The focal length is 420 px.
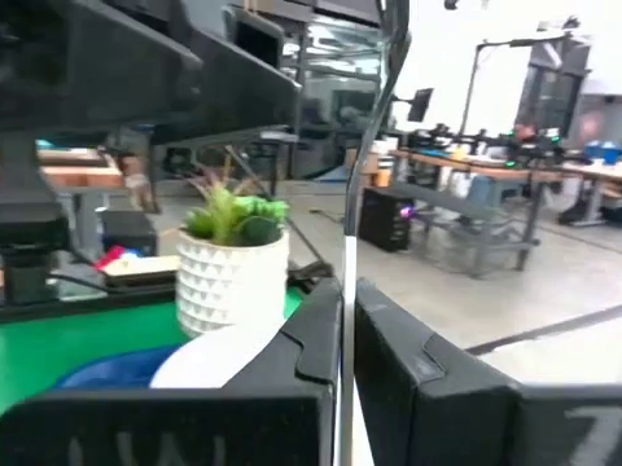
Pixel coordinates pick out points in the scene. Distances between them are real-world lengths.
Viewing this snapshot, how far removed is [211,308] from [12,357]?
20.3cm

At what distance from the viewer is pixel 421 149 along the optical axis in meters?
3.903

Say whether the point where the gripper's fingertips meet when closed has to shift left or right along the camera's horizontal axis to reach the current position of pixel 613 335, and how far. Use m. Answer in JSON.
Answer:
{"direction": "right", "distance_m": 1.747}

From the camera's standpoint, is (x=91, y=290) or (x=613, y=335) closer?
(x=91, y=290)

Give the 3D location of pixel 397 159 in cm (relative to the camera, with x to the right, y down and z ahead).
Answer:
(80.9, -68.8, 394.9)

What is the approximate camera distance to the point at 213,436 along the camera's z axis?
35 millimetres

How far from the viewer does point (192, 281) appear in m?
0.474

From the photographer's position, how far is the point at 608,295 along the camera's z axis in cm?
301.0

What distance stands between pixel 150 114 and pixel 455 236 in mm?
3772

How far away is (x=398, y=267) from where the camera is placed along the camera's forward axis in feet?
10.532

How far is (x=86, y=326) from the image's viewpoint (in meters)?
0.495

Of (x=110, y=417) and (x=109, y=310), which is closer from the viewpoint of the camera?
(x=110, y=417)

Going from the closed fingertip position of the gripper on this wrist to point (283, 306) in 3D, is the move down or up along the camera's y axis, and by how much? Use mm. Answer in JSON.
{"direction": "down", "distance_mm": 75}

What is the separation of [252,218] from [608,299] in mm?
3298

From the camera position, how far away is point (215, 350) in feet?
1.405

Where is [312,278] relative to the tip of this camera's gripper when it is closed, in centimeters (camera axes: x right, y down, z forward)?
(-0.8, 5.3, 54.7)

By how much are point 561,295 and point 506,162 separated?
1086mm

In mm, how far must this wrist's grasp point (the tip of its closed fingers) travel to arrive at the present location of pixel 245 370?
51

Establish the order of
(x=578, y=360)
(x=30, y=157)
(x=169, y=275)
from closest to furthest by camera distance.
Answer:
1. (x=30, y=157)
2. (x=169, y=275)
3. (x=578, y=360)

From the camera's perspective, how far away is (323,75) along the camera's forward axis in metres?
5.011

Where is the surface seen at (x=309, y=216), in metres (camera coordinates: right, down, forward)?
(-0.020, -0.165, 4.281)

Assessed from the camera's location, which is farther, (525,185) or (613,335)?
(525,185)

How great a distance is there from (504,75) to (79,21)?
4.728 metres

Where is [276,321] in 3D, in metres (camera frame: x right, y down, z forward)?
(-0.042, 0.108, 0.514)

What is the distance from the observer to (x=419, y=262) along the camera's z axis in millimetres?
3384

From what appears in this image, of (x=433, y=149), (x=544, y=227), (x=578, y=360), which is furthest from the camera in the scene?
(x=544, y=227)

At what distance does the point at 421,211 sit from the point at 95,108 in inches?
153.21
